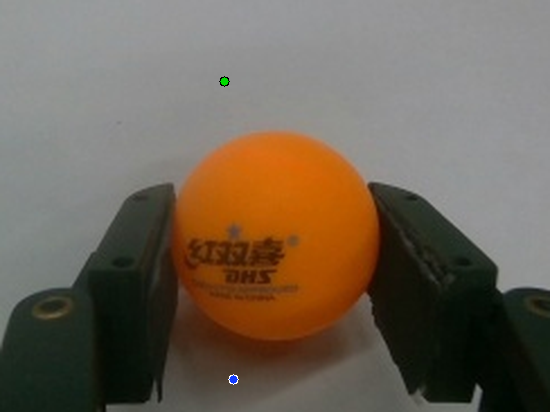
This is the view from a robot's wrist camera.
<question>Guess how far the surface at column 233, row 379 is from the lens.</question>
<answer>about 10.3 cm</answer>
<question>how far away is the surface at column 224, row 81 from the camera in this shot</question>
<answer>about 14.7 cm</answer>
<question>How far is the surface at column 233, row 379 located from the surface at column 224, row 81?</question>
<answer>about 8.6 cm</answer>
